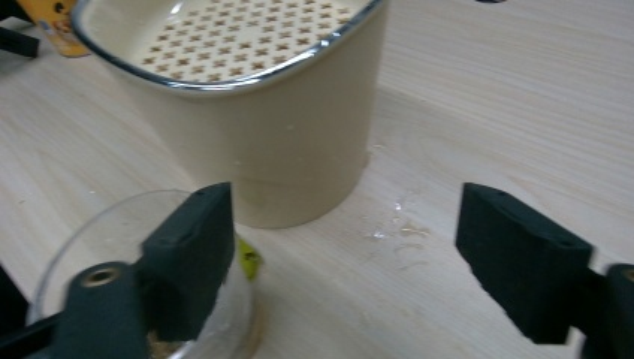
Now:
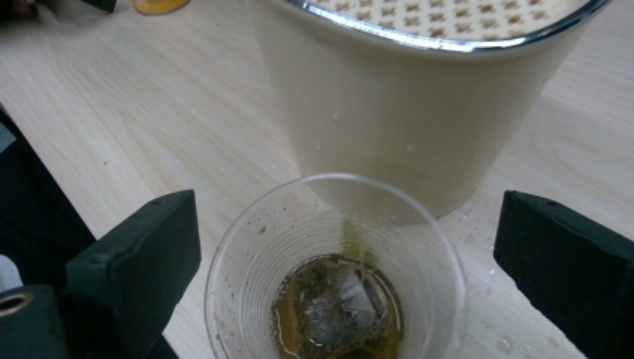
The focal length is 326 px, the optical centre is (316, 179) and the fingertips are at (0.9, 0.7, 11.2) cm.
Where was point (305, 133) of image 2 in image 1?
[179, 157]
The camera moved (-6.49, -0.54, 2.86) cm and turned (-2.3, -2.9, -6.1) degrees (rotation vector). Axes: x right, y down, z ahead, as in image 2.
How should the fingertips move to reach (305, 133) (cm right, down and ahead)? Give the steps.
Match in image 1: (179, 157)
Lens distortion: small
Without the rotation = (179, 157) rotated by (2.3, 2.9, 6.1) degrees = (201, 131)
Disparity in x = 201 − 305 = -104 px
Pixels from centre = 201 − 316 = -115 px
Depth = (focal length × move right − pixels from centre × move ahead) / disparity = (326 × (-6.49) − (-115) × 2.86) / (-104) = (-2115.74 − (-328.9)) / (-104) = -1786.84 / (-104) = 17.2 cm
Right of the camera = (x − centre x) × depth / focal length = (305 − 316) × 17.2 / 326 = -0.6 cm
Down from the camera = (y − centre y) × depth / focal length = (133 − 179) × 17.2 / 326 = -2.4 cm
Offset = (right, down, depth) − fingertips = (-0.6, -2.4, 17.2) − (0.9, 0.7, 11.2) = (-1.5, -3.1, 6.0) cm
Between the fingers? no
